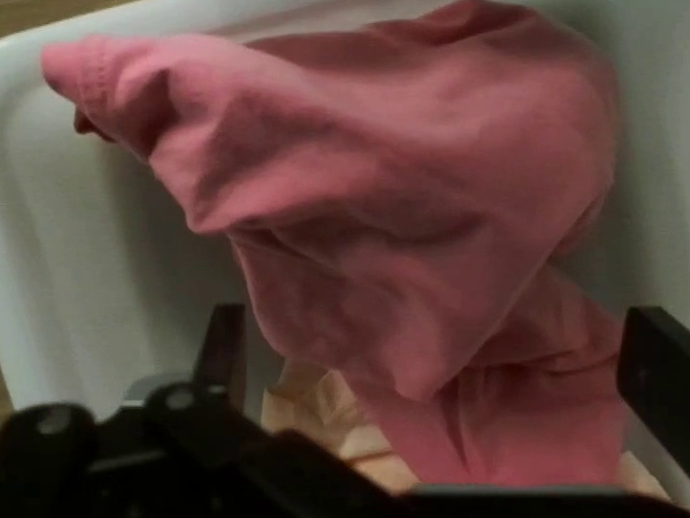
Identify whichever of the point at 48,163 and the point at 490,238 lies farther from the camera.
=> point at 48,163
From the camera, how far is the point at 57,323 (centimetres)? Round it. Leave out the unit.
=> 25
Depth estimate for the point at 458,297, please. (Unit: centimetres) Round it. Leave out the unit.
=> 23
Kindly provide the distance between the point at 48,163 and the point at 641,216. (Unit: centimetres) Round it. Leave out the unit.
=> 25
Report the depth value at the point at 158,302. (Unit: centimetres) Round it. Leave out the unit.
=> 32
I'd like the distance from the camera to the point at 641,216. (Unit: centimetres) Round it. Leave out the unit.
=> 31
